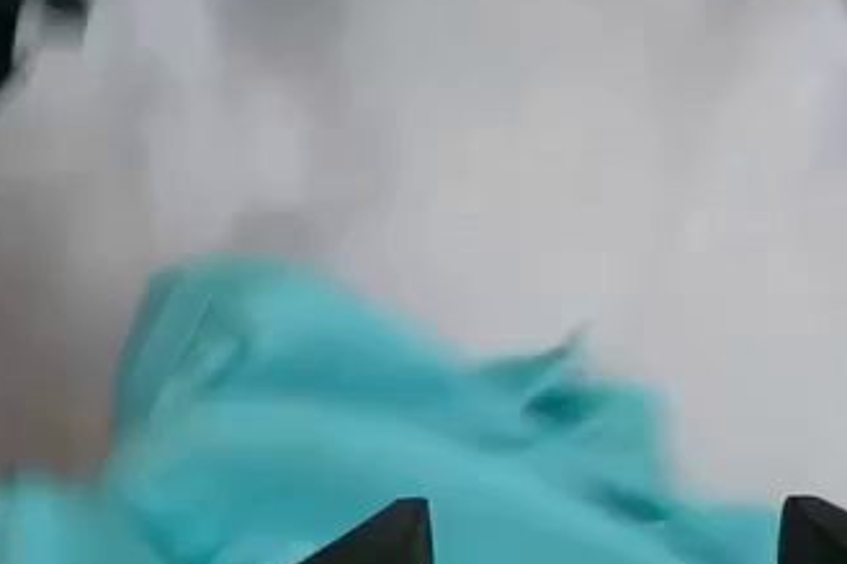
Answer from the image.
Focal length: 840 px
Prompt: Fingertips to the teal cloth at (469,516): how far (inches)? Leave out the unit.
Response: 6.1

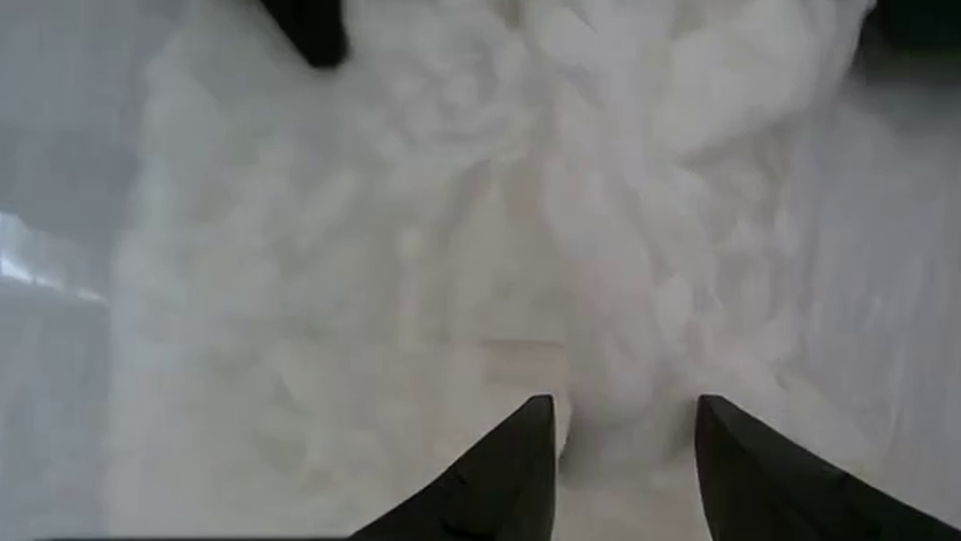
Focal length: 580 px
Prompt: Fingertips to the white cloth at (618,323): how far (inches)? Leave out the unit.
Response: 2.7

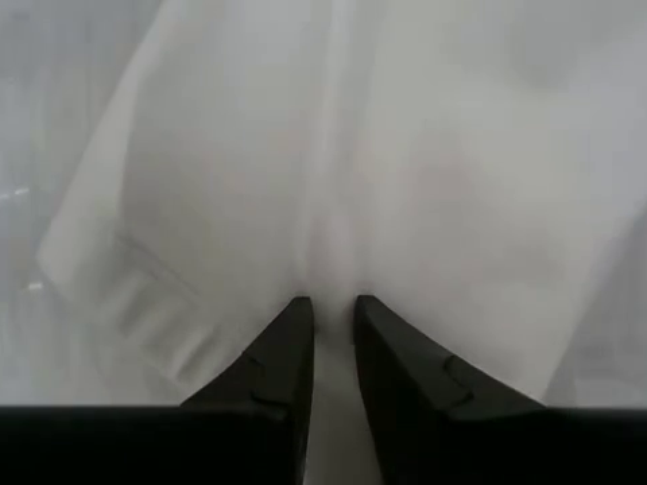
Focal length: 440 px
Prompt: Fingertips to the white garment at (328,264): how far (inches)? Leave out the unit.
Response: 0.5

